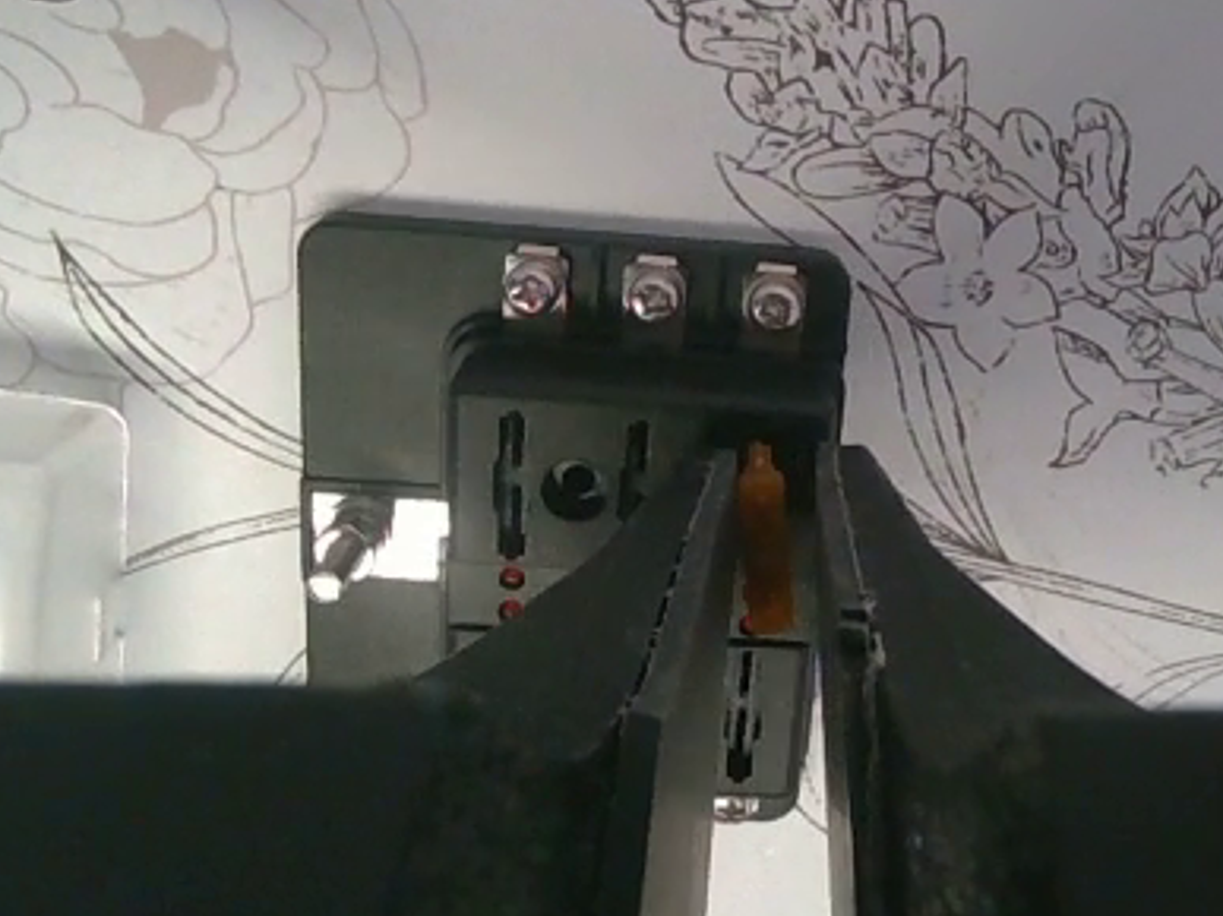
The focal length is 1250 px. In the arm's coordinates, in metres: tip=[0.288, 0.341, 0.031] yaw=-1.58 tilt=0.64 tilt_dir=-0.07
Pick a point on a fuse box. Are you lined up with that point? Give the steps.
Fuse box: pixel (478, 462)
Spot straight below the gripper: (740, 476)
Gap right in the image: about -0.032 m
Gap up in the image: about 0.002 m
Image right, in the arm's axes = (cos(yaw), sin(yaw)) = (cos(-1.58), sin(-1.58)) = (-0.009, -1.000)
Image up, in the arm's axes = (-sin(yaw), cos(yaw)) = (1.000, -0.009)
Move = gap right * image right + gap up * image up = -0.032 * (-0.009, -1.000) + 0.002 * (1.000, -0.009) = (0.002, 0.032) m
New position = tip + move = (0.288, 0.341) + (0.002, 0.032) = (0.290, 0.373) m
Distance to move = sqrt(0.002^2 + 0.032^2) = 0.032 m
Lined up (within 0.02 m)? 0.032 >= 0.02, so no
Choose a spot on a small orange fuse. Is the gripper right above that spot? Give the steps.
Small orange fuse: pixel (766, 525)
Spot straight below the gripper: (740, 476)
Gap right in the image: about 0.003 m
Gap up in the image: about -0.004 m
Image right, in the arm's axes = (cos(yaw), sin(yaw)) = (cos(-1.58), sin(-1.58)) = (-0.009, -1.000)
Image up, in the arm's axes = (-sin(yaw), cos(yaw)) = (1.000, -0.009)
Move = gap right * image right + gap up * image up = 0.003 * (-0.009, -1.000) + (-0.004) * (1.000, -0.009) = (-0.004, -0.003) m
New position = tip + move = (0.288, 0.341) + (-0.004, -0.003) = (0.284, 0.338) m
Distance to move = sqrt((-0.004)^2 + (-0.003)^2) = 0.005 m
Lined up (within 0.02 m)? 0.005 < 0.02, so yes
